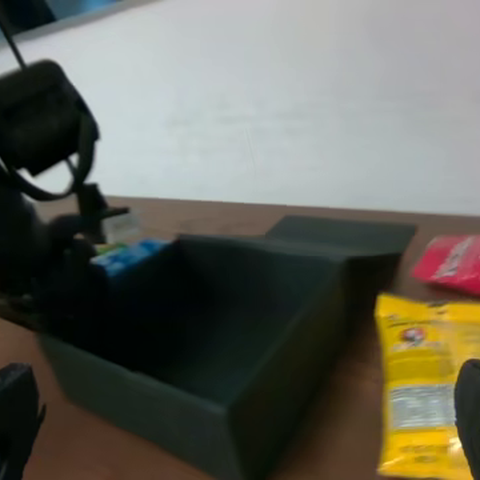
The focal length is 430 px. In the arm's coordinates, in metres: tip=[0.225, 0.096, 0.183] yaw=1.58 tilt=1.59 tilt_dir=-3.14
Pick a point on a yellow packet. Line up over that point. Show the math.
Yellow packet: at (435, 334)
Where the gripper would land: below the picture
Error right in the picture ≈ 0.117 m
Error up in the picture ≈ 0.201 m
Picture right, in the arm's axes = (cos(yaw), sin(yaw)) = (cos(1.58), sin(1.58)) = (-0.009, 1.000)
Picture up, in the arm's axes = (-sin(yaw), cos(yaw)) = (-1.000, -0.009)
Move = error right · picture right + error up · picture up = 0.117 · (-0.009, 1.000) + 0.201 · (-1.000, -0.009) = (-0.202, 0.115) m
Goal = tip + move = (0.225, 0.096) + (-0.202, 0.115) = (0.023, 0.211) m
Length of the move = √((-0.202)² + 0.115²) = 0.232 m
Lined up before the move (within 0.02 m)? 0.232 ≥ 0.02, so no
